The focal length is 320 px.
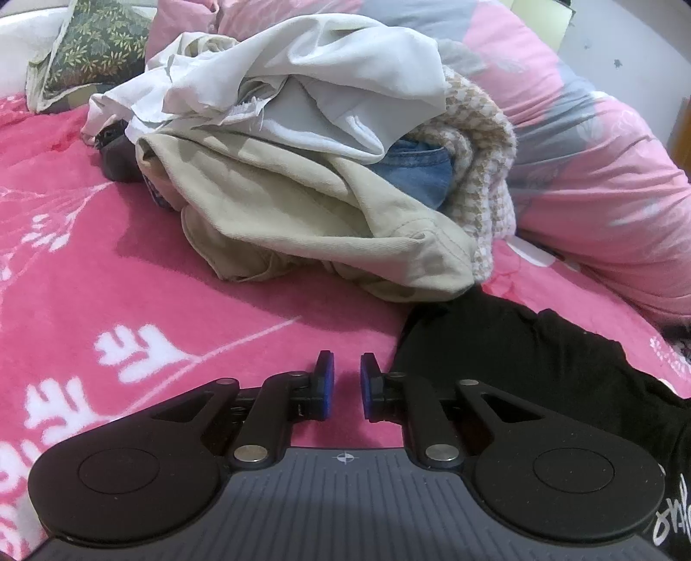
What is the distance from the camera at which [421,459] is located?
0.198 ft

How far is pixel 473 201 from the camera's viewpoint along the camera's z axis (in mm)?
233

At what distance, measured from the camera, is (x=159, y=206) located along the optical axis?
0.735 ft

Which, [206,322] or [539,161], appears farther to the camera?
[539,161]

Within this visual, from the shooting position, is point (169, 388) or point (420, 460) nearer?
point (420, 460)

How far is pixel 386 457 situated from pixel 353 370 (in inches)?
4.39

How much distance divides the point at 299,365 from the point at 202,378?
0.051 m

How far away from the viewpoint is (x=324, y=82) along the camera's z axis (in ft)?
0.495

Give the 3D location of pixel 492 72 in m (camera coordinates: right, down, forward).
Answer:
(0.177, -0.258, 0.303)

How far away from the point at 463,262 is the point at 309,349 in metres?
0.106

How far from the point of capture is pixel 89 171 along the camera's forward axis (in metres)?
0.229

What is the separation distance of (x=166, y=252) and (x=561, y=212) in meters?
0.481

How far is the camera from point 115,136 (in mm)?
224

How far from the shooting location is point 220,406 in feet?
0.260

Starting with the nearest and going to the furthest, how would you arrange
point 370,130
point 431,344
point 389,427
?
point 389,427, point 370,130, point 431,344

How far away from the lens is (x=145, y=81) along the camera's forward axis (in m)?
0.222

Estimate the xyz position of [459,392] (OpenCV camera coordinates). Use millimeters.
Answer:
(35, 33, 92)

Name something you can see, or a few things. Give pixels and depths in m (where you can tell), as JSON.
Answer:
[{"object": "pink blanket", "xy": [108, 281], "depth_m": 0.151}, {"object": "checked knit sweater", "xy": [483, 181], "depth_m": 0.226}, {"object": "black garment", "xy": [518, 358], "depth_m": 0.221}, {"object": "dark floral pillow", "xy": [90, 47]}]
